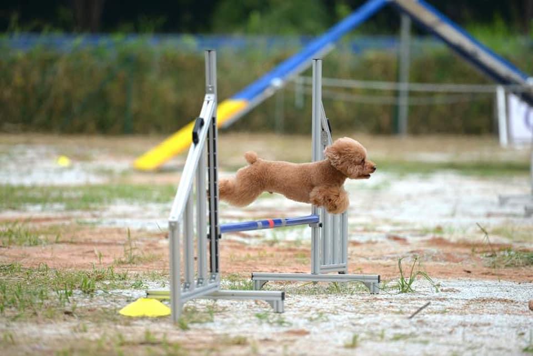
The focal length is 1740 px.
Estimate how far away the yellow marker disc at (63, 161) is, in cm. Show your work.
Endpoints: (56, 161), (71, 161)
Real span ≈ 25.7 cm
Span in pixels = 71 − 56 = 15 px
Distance from the camera = focal length × real span / span in pixels = 1740 × 25.7 / 15 = 2981.2 cm
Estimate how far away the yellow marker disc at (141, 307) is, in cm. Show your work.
Endpoints: (119, 310), (171, 311)
Real span ≈ 27.1 cm
Span in pixels = √((171 − 119)² + (311 − 310)²) = 52 px
Distance from the camera = focal length × real span / span in pixels = 1740 × 27.1 / 52 = 906.8 cm
